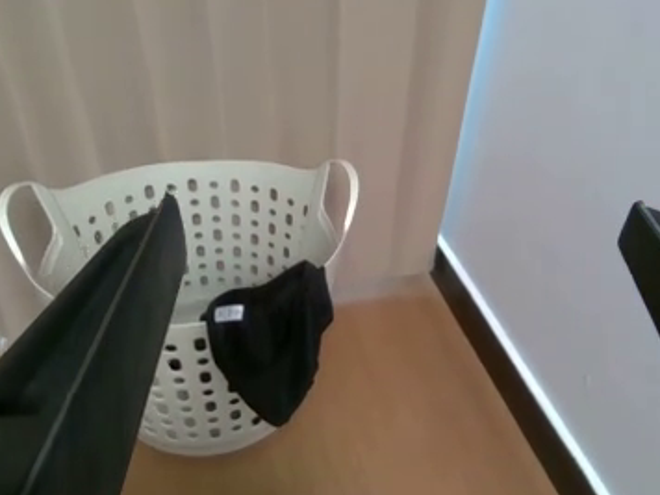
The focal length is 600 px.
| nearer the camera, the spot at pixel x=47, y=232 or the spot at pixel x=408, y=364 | the spot at pixel x=47, y=232 |
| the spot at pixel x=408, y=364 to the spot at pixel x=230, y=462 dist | 36 centimetres |
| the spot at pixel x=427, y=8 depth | 90 centimetres |
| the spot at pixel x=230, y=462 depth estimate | 94 centimetres |
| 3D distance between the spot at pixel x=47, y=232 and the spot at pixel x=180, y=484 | 42 centimetres |
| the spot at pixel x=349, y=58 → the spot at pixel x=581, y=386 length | 59 centimetres |
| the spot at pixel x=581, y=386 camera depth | 84 centimetres |
